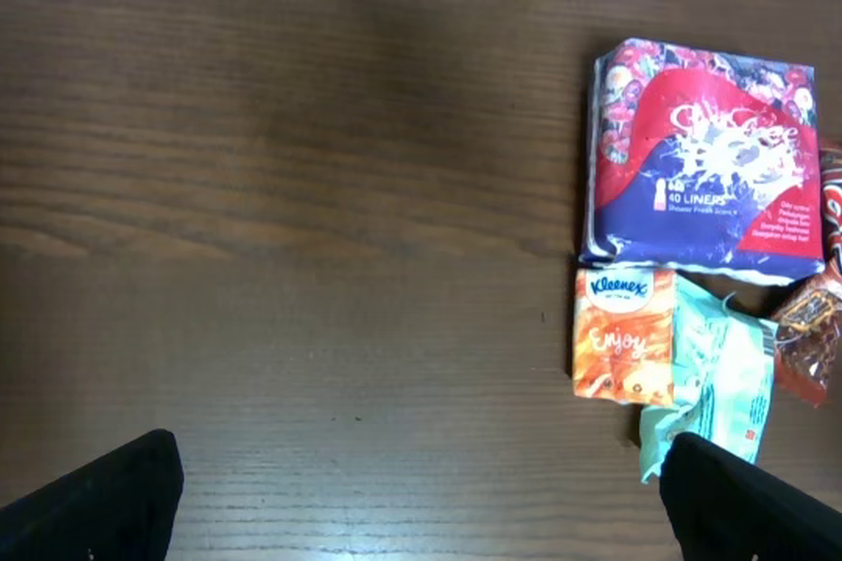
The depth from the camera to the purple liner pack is twenty-six centimetres.
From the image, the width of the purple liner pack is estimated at thirteen centimetres.
